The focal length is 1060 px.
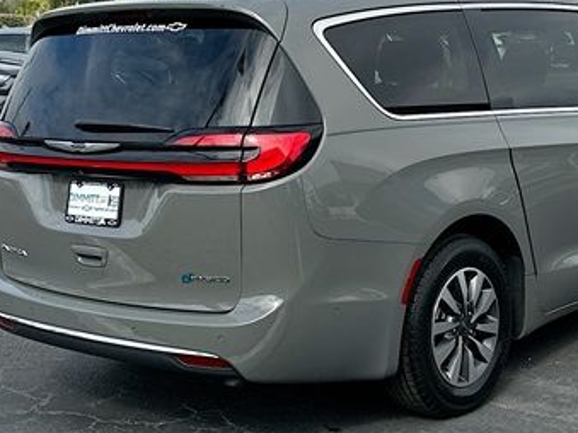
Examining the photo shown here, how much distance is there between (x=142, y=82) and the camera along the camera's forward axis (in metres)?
4.19

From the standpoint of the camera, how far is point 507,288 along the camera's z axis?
185 inches

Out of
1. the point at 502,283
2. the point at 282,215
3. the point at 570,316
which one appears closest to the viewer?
the point at 282,215

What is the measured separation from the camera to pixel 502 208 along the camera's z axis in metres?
4.54

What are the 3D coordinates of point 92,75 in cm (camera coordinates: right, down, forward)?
(-80, -58, 438)

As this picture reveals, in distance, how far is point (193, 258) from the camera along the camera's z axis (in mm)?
3974

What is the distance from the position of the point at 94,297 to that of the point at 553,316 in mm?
2166

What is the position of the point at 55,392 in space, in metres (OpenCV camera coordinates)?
(-1.06, 0.80, 4.96)

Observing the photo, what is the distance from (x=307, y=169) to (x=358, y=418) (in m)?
1.21

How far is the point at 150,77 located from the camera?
418cm

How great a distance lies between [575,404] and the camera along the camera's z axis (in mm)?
4579

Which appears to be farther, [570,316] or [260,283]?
[570,316]

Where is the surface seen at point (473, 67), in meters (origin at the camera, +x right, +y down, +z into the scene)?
(0.83, -0.67, 4.71)

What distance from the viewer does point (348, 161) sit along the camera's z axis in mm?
3997

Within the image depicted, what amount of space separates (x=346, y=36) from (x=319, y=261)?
3.13 feet

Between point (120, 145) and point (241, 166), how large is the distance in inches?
21.2

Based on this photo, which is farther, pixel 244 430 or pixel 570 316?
pixel 570 316

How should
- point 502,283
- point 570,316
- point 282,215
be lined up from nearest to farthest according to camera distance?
point 282,215, point 502,283, point 570,316

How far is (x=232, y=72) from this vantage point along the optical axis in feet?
13.2

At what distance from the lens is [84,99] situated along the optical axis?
14.3ft

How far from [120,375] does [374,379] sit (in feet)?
4.99

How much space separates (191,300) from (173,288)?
0.30ft
